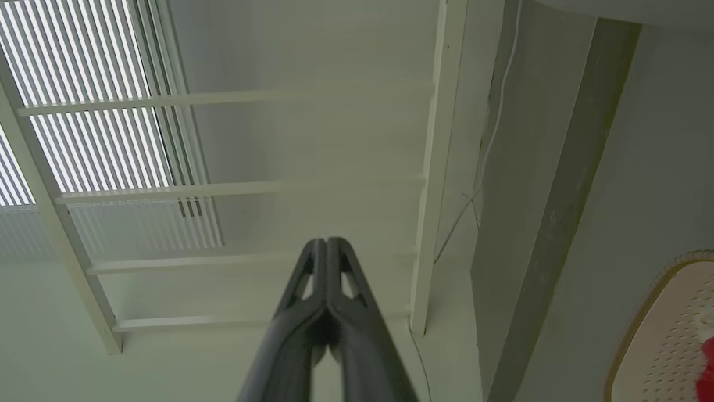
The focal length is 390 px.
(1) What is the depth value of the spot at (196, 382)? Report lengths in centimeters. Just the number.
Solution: 96.2
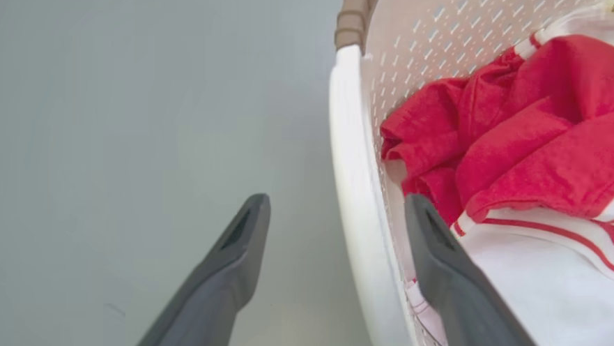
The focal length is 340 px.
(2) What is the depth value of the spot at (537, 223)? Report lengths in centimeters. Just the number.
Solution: 15.8
